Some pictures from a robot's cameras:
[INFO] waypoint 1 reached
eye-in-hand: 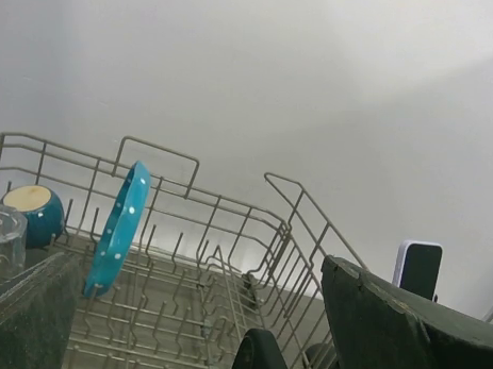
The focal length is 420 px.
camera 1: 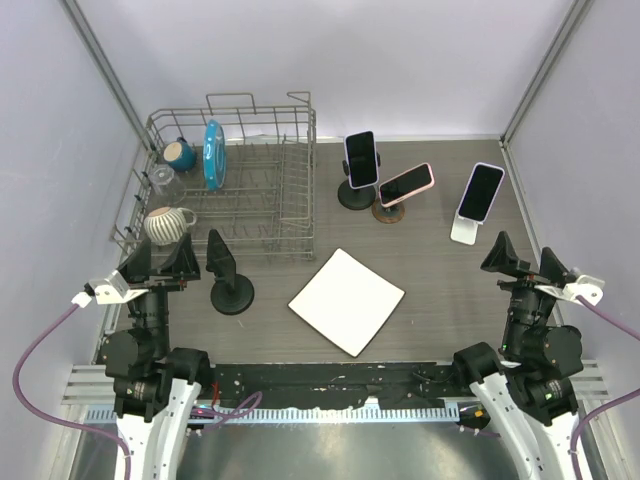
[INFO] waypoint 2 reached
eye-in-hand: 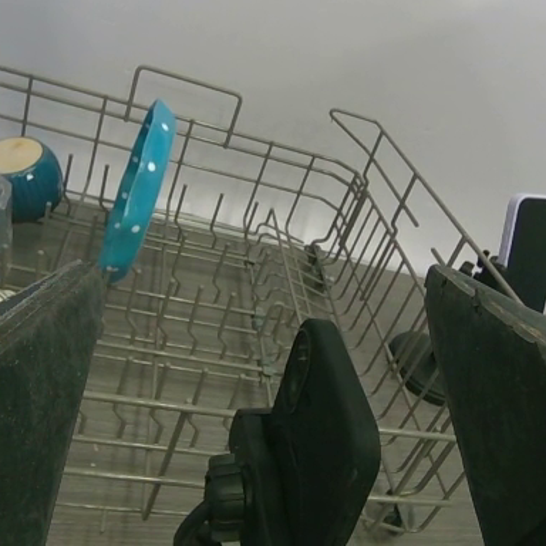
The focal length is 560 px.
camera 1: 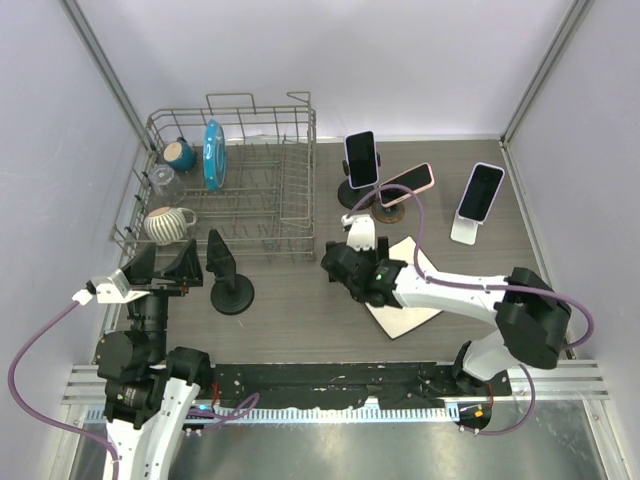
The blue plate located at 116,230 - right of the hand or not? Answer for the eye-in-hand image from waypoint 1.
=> nope
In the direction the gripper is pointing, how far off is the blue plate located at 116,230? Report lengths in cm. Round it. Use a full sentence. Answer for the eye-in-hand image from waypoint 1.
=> The forward distance from the fingertips along the tool axis to the blue plate located at 116,230 is 21 cm.
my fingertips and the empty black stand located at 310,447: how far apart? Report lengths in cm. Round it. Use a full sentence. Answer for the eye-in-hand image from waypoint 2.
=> Measured at the fingertips, my distance to the empty black stand located at 310,447 is 10 cm.
